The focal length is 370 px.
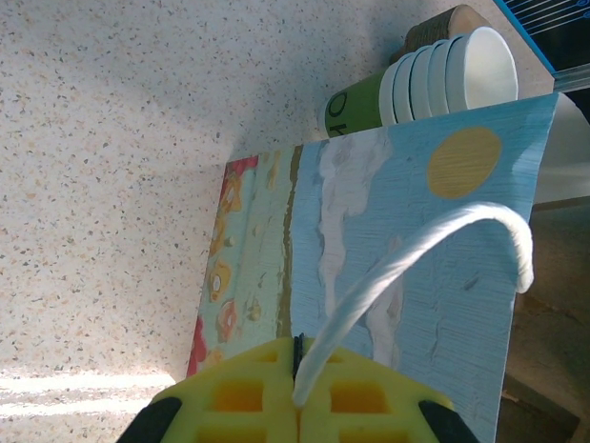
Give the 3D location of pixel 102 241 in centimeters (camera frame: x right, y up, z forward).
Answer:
(-14.8, -1.5, 28.2)

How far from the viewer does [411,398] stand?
0.204 feet

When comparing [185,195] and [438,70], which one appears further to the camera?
[185,195]

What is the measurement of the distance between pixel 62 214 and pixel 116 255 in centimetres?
4.9

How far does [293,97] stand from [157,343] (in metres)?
0.268

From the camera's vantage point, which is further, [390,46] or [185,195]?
[390,46]

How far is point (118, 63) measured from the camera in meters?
0.284

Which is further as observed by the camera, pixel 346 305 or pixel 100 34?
pixel 100 34

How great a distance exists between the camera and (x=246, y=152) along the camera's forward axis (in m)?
0.354

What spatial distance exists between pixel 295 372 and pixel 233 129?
30.3 cm

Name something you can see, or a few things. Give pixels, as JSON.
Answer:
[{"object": "paper bag", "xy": [445, 278]}]

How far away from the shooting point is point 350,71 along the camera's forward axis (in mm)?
431

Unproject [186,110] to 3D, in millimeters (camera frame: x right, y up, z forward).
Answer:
(-93, 95, 317)

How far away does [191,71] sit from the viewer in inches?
12.53

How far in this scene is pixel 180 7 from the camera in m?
0.310

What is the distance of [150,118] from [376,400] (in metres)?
0.291

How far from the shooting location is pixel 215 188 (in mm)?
337

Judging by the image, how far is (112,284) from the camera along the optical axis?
0.287 m
